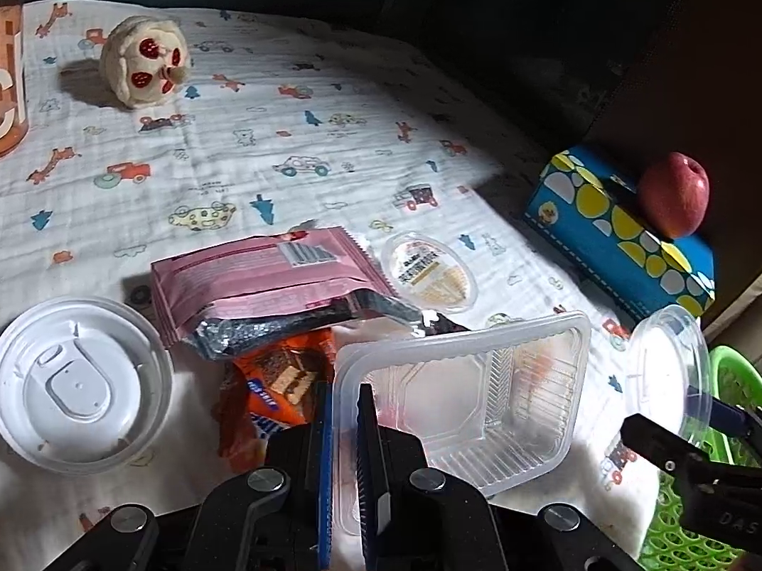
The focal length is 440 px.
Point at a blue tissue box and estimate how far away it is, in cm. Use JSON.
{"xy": [648, 273], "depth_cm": 35.0}
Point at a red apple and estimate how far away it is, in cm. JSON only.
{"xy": [676, 186], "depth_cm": 31.4}
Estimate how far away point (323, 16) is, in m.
0.67
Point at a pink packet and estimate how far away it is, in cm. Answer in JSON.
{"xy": [241, 295], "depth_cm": 21.3}
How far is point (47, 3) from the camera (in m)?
0.34
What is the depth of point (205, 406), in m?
0.21
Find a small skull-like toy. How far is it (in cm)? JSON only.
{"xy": [146, 51], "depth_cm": 31.5}
